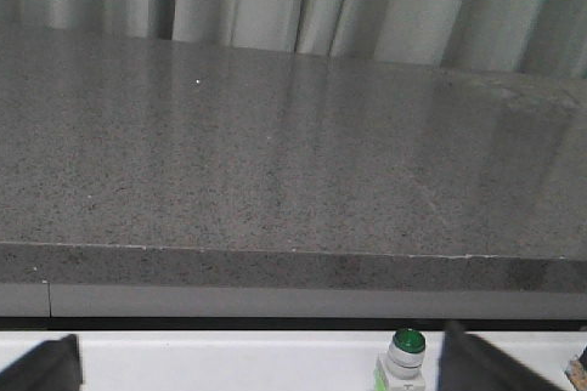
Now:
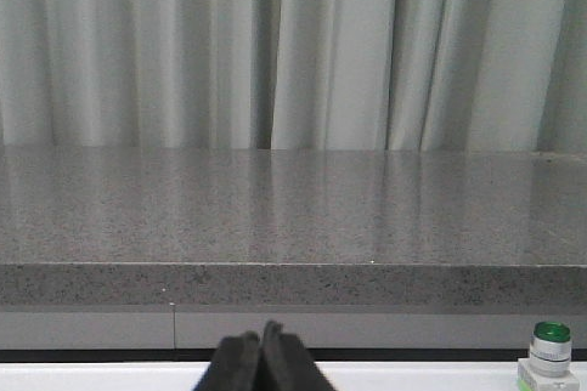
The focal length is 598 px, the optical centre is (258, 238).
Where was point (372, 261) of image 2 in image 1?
[255, 246]
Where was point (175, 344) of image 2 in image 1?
[51, 313]
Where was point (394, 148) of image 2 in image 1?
[303, 51]
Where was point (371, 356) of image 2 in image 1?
[249, 325]
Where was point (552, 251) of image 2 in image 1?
[427, 235]
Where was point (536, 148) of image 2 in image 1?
[442, 61]
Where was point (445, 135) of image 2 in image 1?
[357, 39]
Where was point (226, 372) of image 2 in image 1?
on the gripper
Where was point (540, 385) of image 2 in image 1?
[391, 386]
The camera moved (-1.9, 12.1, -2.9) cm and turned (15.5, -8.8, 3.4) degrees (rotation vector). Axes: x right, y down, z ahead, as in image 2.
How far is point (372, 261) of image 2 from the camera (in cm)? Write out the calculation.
Match in image 1: (255, 246)
Lens distortion: small
Corrected for the turn = (255, 246) rotated by (-15.5, 8.8, -3.4) degrees = (355, 411)
Disparity in y = 411 - 261 = 150 px
Pixels from centre = 411 - 238 = 173 px
Depth = (focal length × move down - pixels from centre × move ahead) / disparity = (598 × 12.1 - 173 × (-2.9)) / 150 = (7235.8 - (-501.7)) / 150 = 7737.5 / 150 = 51.6 cm
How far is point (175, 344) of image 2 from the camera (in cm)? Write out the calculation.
Match in image 1: (51, 313)
Lens distortion: small
Corrected for the turn = (51, 313) rotated by (-15.5, 8.8, -3.4) degrees = (148, 491)
Disparity in y = 491 - 344 = 147 px
Pixels from centre = 491 - 238 = 253 px
Depth = (focal length × move down - pixels from centre × move ahead) / disparity = (598 × 12.1 - 253 × (-2.9)) / 147 = (7235.8 - (-733.7)) / 147 = 7969.5 / 147 = 54.2 cm
